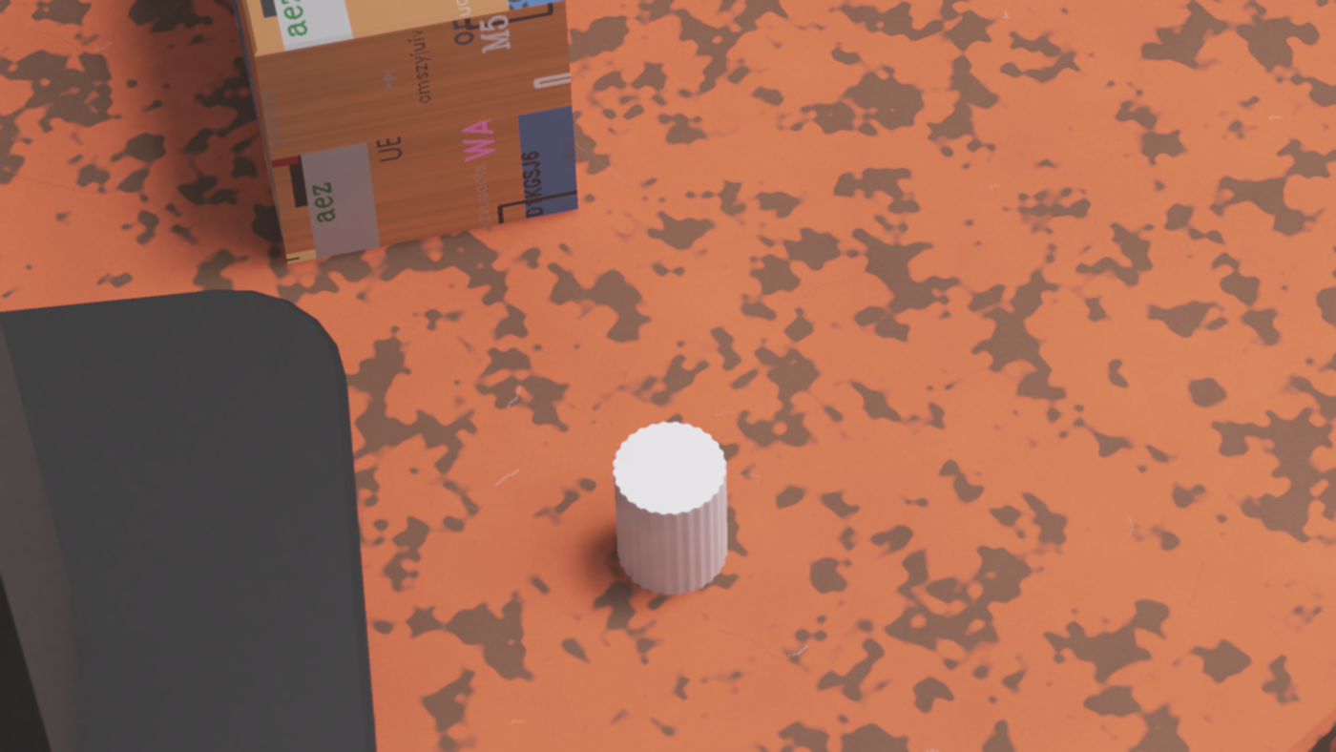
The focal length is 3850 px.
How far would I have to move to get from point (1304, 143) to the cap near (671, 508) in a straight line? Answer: 17.8 centimetres.
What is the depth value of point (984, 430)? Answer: 78.0 centimetres.
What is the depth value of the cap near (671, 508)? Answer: 73.6 centimetres.
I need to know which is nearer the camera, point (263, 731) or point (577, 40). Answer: Point (263, 731).
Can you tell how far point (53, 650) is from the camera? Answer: 69.3 centimetres.
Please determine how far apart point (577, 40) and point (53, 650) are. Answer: 21.6 centimetres.
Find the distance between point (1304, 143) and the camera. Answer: 82.3 centimetres.
